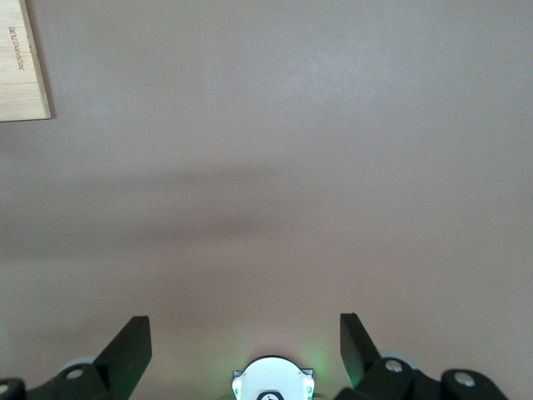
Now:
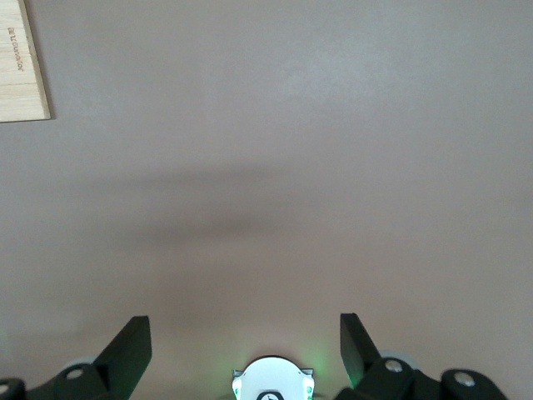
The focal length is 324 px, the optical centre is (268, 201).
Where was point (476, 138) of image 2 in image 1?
[477, 139]
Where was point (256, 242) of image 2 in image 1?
[256, 242]
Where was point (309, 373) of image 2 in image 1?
[309, 373]
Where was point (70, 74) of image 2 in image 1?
[71, 74]
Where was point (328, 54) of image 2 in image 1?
[329, 54]
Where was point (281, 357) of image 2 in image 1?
[280, 357]
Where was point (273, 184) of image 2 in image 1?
[274, 184]
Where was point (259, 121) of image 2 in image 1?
[260, 121]
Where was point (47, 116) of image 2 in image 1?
[47, 115]
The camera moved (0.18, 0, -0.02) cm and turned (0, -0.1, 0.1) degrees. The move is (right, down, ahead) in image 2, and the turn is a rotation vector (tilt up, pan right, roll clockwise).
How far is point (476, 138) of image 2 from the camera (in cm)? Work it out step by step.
Same point in image 1: (477, 139)
Lens distortion: small
Corrected for the turn = (477, 139) rotated by (0, 0.1, -0.1) degrees = (478, 139)
Disparity in x = 478 - 476 = 2 px, too small to triangulate
Depth ~ 59.7 cm
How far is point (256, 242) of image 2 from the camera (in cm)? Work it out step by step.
Same point in image 1: (256, 242)
Lens distortion: small
Corrected for the turn = (256, 242) rotated by (0, 0.1, -0.1) degrees = (257, 242)
Disparity in x = 257 - 256 = 1 px, too small to triangulate
Depth ~ 66.7 cm
